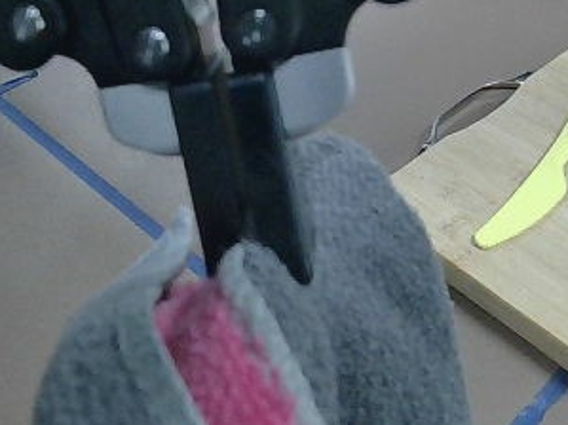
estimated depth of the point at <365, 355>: 6.7 inches
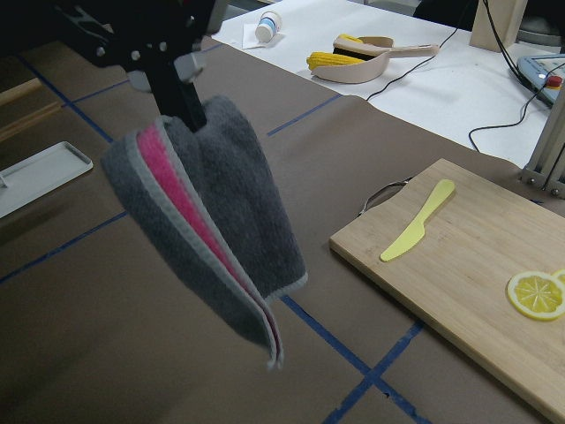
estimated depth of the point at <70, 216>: 23.5 inches
